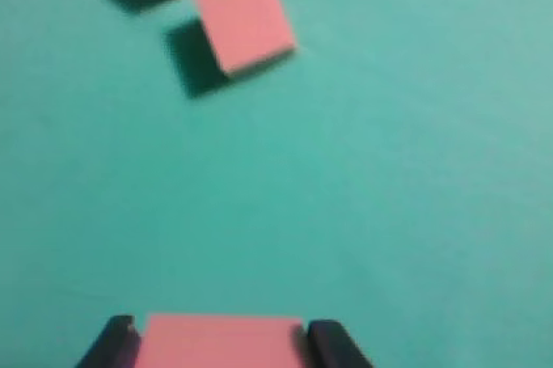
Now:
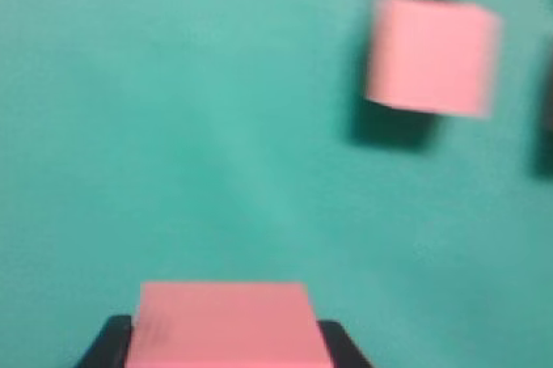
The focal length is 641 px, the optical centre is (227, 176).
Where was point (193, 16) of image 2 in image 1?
[475, 255]
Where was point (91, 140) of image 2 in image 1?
[356, 324]
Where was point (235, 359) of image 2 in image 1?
moved
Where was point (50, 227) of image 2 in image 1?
out of view
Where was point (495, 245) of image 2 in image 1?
out of view
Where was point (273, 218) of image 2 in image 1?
out of view
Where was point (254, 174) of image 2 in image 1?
out of view
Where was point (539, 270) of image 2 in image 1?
out of view
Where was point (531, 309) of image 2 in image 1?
out of view
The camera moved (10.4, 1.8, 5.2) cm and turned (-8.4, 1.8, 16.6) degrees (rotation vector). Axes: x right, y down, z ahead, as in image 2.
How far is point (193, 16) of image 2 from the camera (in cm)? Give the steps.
Match in image 1: (475, 255)
Lens distortion: small
With the camera's turn undone = (475, 255) rotated by (8.4, -1.8, -16.6) degrees = (451, 91)
Parallax in x = 451 - 193 = 258 px
Pixels from centre = 451 - 227 = 224 px
Depth = (focal length · move right - pixels from centre · move ahead) / parallax = (641 · 10.4 - 224 · 5.2) / 258 = (6666.4 - 1164.8) / 258 = 5501.6 / 258 = 21.3 cm
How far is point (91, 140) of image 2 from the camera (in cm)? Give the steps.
Match in image 1: (356, 324)
Lens distortion: small
With the camera's turn undone = (356, 324) rotated by (8.4, -1.8, -16.6) degrees = (356, 189)
Parallax in x = 356 - 91 = 265 px
Pixels from centre = 356 - 227 = 129 px
Depth = (focal length · move right - pixels from centre · move ahead) / parallax = (641 · 10.4 - 129 · 5.2) / 265 = (6666.4 - 670.8) / 265 = 5995.6 / 265 = 22.6 cm
